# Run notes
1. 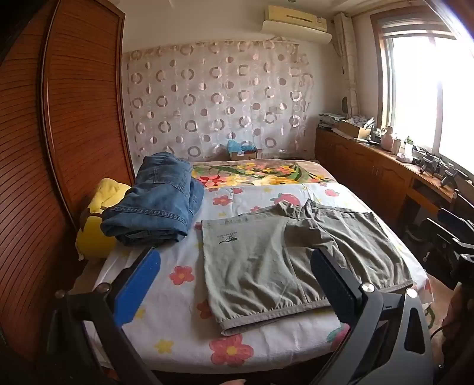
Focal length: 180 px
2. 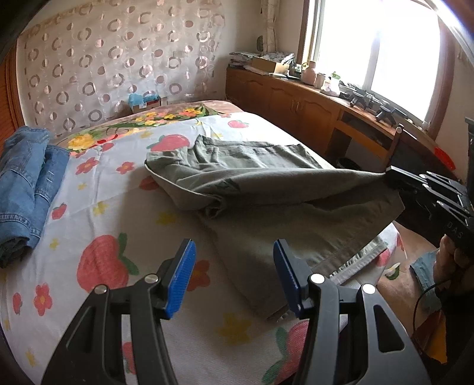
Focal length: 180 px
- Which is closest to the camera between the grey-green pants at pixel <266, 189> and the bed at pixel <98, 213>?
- the grey-green pants
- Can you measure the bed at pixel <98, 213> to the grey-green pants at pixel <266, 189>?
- 21.7 cm
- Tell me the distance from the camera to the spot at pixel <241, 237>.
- 15.6 cm
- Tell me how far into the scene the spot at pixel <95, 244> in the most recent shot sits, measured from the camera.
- 16.3 cm
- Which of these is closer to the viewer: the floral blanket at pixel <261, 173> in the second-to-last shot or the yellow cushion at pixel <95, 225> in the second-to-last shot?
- the yellow cushion
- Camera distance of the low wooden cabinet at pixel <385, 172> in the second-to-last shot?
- 111.1 cm
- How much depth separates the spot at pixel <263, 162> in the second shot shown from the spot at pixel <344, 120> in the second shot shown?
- 72.4 cm
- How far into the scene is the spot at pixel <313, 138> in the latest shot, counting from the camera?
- 129.5 cm
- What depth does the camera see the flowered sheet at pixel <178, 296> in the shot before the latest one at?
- 24.2 cm
